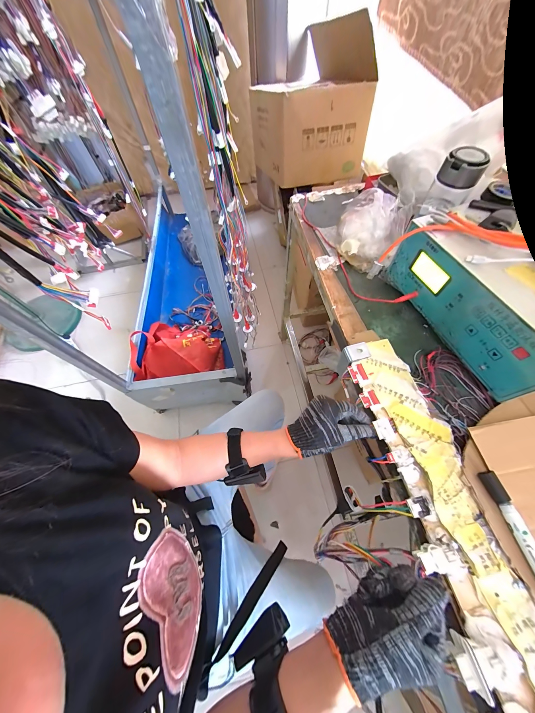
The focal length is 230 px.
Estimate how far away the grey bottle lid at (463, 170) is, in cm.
41.4
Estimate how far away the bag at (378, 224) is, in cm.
51.0
